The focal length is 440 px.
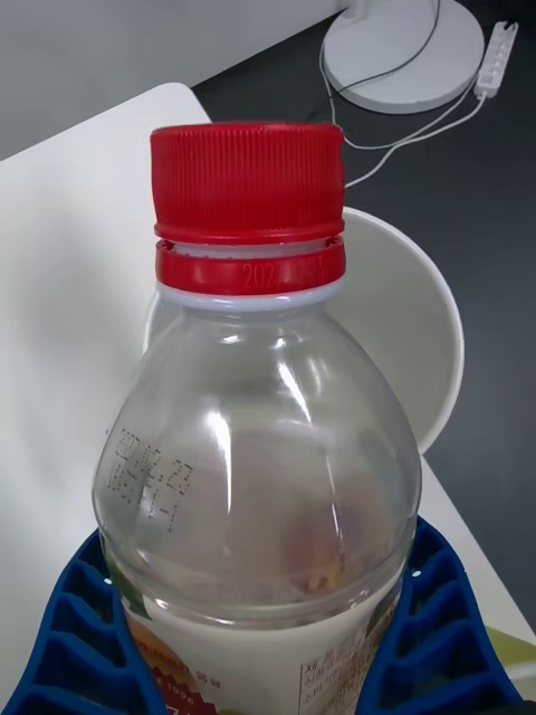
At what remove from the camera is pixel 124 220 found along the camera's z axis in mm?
615

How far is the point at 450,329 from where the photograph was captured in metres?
0.283

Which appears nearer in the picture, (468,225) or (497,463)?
(497,463)

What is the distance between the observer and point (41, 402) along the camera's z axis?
0.540 metres

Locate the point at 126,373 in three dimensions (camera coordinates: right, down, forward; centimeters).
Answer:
(-16.8, 1.6, 54.1)

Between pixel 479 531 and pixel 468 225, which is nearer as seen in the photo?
pixel 479 531

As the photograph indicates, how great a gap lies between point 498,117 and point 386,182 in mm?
467

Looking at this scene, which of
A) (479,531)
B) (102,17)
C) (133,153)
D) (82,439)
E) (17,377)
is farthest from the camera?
(102,17)

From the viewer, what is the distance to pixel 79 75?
1.421 metres

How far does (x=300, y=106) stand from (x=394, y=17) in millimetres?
483

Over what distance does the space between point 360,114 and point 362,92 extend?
0.231 ft

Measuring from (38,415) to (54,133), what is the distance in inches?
56.08

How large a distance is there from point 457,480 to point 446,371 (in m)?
0.974

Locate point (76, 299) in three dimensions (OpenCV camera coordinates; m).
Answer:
(-0.249, -0.081, 0.583)

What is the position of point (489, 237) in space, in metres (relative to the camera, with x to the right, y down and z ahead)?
(0.704, -0.384, 1.355)

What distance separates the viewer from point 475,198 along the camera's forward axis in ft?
4.614

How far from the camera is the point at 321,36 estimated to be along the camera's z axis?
1737 mm

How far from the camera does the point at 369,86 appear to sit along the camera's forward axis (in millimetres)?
1550

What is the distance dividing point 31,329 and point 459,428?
104.4 centimetres

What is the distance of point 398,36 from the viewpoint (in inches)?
62.65

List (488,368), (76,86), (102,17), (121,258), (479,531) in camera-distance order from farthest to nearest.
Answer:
(76,86) > (102,17) > (488,368) > (479,531) > (121,258)

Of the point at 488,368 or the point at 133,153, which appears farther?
the point at 488,368

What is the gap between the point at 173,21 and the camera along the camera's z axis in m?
1.429
